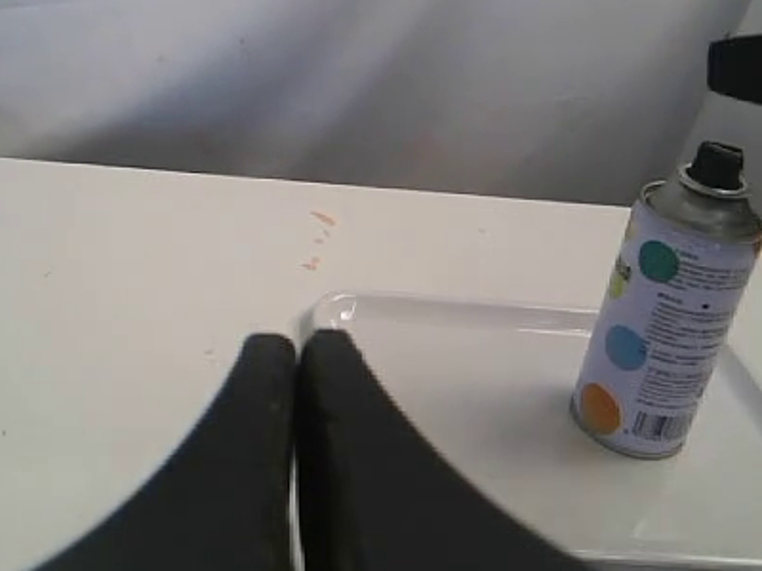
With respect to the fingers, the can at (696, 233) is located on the right.
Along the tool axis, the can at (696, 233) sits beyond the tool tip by 31.8 cm.
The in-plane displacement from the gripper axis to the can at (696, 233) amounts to 19.3 cm right and 10.9 cm down.
